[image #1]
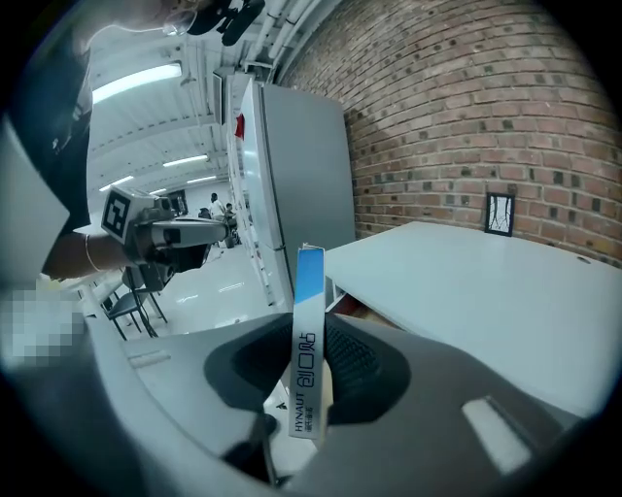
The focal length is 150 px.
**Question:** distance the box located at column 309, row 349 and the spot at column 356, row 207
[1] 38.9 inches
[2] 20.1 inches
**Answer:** 1

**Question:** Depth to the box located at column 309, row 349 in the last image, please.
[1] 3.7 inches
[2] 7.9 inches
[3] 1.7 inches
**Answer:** 1

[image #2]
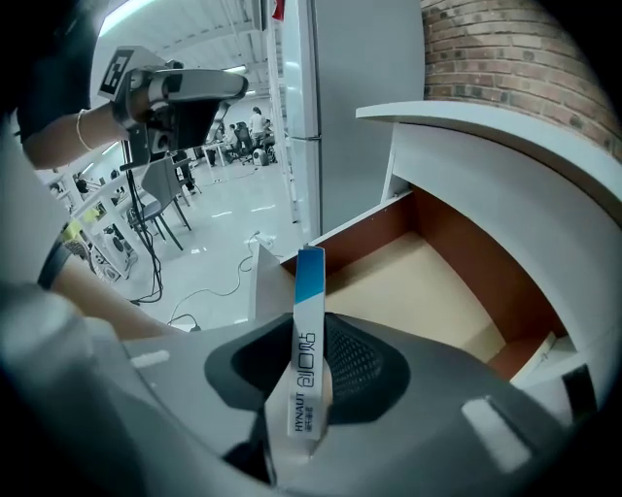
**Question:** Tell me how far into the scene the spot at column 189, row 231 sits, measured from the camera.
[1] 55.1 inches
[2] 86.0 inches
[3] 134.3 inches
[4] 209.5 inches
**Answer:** 1

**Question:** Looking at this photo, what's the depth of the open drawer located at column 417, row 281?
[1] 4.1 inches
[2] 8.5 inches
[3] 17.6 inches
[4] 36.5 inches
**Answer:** 2

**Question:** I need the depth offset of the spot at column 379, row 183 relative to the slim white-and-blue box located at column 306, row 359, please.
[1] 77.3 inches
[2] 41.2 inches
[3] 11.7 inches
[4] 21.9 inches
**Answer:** 4

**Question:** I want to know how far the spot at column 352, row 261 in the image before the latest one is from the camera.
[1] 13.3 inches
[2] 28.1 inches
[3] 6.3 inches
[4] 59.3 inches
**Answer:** 1

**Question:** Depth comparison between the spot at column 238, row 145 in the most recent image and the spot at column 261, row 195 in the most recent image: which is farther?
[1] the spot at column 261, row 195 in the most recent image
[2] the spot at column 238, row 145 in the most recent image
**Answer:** 2

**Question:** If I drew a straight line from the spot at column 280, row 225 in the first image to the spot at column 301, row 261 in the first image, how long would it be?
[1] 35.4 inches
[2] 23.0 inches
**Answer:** 2

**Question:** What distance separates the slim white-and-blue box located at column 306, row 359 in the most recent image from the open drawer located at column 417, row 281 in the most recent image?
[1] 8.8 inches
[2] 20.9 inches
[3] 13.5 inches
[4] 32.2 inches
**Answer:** 1

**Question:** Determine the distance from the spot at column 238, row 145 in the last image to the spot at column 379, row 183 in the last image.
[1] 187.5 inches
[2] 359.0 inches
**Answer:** 1

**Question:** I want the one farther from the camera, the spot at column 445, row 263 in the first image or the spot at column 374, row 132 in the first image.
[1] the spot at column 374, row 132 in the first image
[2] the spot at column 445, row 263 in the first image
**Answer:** 1

